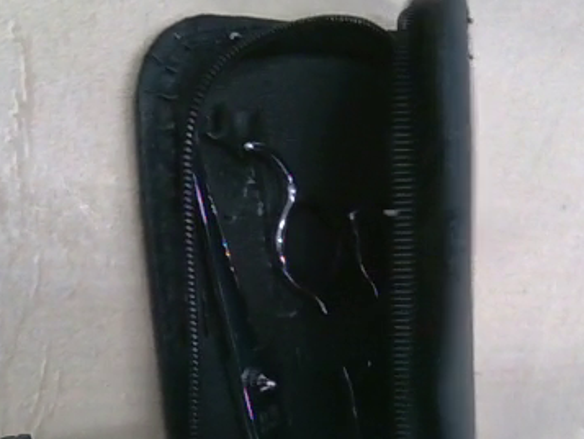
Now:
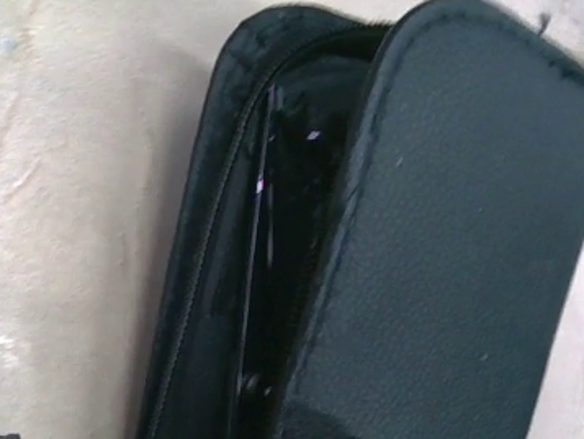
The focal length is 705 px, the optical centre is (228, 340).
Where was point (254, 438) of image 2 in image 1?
moved
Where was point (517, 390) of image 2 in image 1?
moved
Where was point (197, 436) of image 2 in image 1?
moved
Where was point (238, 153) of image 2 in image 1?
moved
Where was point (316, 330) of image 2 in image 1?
moved
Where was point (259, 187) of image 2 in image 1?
moved
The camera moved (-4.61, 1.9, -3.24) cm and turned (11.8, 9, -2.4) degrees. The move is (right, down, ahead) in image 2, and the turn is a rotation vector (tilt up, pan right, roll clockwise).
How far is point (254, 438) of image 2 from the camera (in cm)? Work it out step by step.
Same point in image 1: it moved, so can't triangulate
Estimated depth ≈ 16.0 cm
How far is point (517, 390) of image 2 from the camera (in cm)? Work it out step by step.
Same point in image 1: it moved, so can't triangulate
Estimated depth ≈ 18.2 cm
